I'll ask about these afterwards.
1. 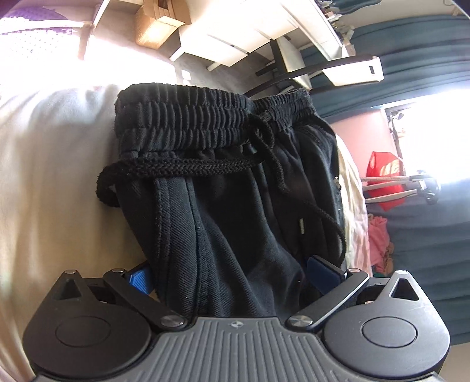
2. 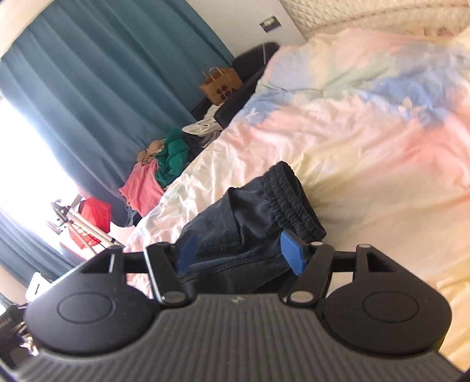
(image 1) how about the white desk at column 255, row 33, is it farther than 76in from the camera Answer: no
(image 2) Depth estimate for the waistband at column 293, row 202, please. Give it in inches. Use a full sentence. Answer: Looking through the camera, the waistband at column 293, row 202 is about 12.9in away.
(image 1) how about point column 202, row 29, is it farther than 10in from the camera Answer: yes
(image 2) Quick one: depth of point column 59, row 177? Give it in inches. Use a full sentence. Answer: The camera depth at point column 59, row 177 is 58.1in.
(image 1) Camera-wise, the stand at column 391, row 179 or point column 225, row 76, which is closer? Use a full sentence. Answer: Between the stand at column 391, row 179 and point column 225, row 76, the lens is nearest to the stand at column 391, row 179.
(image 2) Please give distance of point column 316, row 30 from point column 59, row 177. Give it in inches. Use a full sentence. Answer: The distance of point column 316, row 30 from point column 59, row 177 is about 88.3in.
